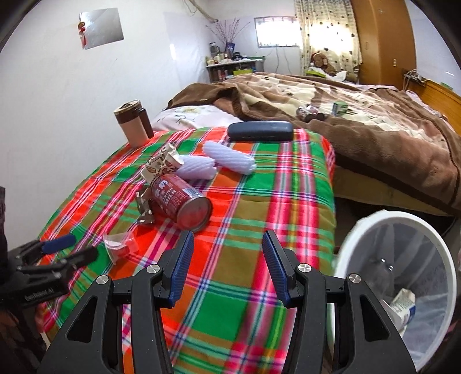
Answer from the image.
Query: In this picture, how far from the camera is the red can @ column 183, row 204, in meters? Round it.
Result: 0.19 m
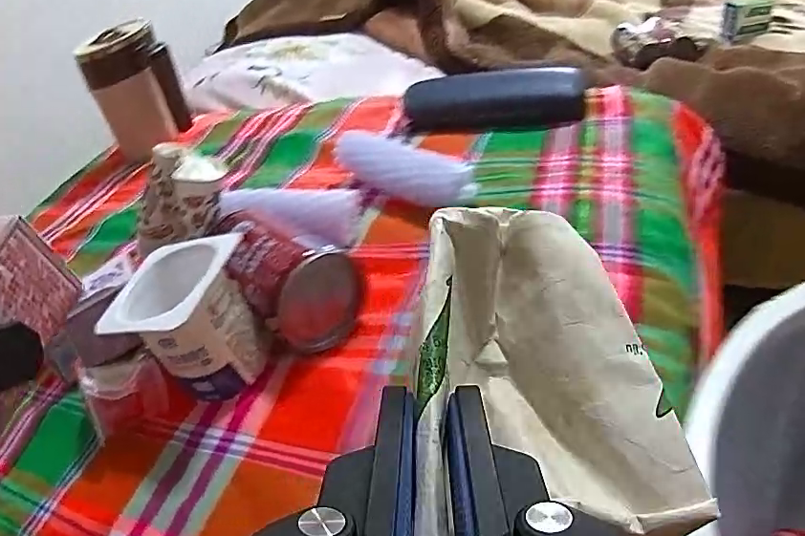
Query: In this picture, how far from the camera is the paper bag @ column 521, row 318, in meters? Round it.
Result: 0.13 m
